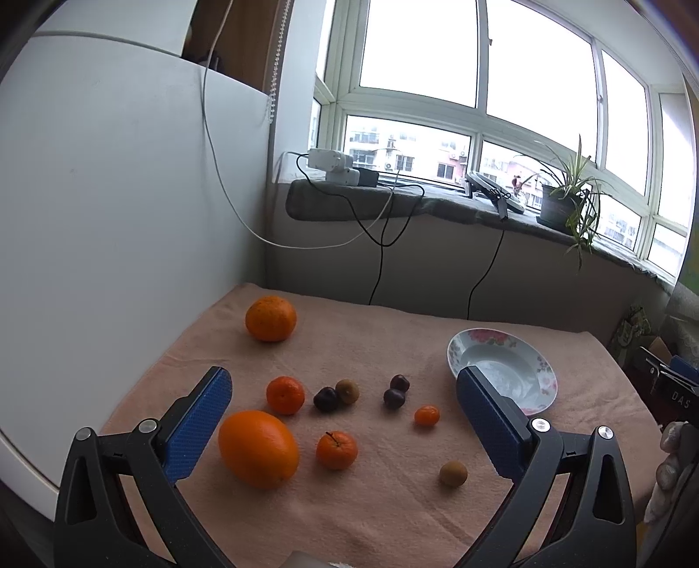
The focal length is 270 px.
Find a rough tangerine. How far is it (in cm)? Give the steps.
Location: (271, 318)
Opposite edges: (244, 319), (297, 319)
Span in pixels = 297 - 244 = 53 px
Physical span: about 7.4 cm
Distance = focal length * physical span / span in pixels = 270 * 7.4 / 53 = 37.7 cm
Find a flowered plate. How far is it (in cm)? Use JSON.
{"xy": [542, 372], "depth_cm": 30.5}
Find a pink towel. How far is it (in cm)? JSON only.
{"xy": [393, 516], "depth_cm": 16.4}
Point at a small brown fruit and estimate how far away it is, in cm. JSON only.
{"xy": [453, 473], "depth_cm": 18.6}
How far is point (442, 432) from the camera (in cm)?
25.0
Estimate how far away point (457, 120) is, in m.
1.016
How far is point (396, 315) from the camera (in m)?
0.465
